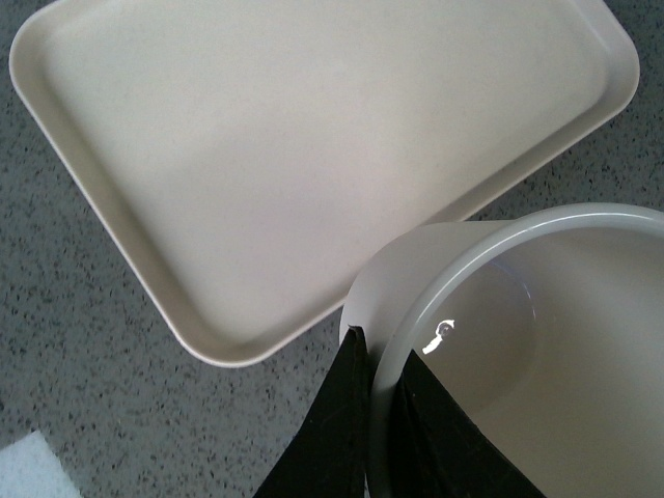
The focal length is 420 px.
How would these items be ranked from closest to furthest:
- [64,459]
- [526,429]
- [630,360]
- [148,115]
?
[630,360]
[526,429]
[64,459]
[148,115]

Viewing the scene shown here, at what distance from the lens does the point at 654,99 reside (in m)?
0.25

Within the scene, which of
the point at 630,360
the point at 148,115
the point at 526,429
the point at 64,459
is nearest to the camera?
the point at 630,360

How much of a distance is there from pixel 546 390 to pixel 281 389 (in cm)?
12.6

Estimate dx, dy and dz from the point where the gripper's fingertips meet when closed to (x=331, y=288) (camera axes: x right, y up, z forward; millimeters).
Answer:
(-9, 3, 122)

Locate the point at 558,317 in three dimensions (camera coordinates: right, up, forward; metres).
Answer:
(0.084, -0.023, 0.152)

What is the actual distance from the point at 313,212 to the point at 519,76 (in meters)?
0.15

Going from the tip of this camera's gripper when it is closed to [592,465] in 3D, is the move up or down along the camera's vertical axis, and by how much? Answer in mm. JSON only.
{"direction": "down", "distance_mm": 44}

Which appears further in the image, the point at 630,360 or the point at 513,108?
the point at 513,108

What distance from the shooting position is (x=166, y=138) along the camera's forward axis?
0.23 meters

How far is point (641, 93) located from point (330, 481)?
302 millimetres

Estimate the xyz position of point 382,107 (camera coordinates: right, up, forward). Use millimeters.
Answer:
(29, 86, 240)

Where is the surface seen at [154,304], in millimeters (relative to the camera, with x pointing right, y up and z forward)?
(-94, -26, 218)

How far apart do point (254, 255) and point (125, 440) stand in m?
0.11

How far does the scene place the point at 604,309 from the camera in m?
0.13

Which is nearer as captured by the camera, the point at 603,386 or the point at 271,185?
the point at 603,386

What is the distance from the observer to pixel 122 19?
239 millimetres

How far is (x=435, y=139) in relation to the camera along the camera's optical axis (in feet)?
0.78

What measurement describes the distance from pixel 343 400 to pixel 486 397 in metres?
0.12

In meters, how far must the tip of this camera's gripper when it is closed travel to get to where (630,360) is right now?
0.09

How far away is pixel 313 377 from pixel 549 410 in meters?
0.11

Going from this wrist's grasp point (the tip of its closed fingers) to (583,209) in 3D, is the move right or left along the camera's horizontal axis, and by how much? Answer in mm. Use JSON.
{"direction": "right", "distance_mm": 38}

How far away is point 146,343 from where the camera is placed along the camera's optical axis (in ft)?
0.70

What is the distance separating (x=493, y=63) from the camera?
24.8cm

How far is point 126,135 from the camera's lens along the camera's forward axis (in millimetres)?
230

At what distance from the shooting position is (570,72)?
0.822 ft

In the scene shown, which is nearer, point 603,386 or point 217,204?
point 603,386
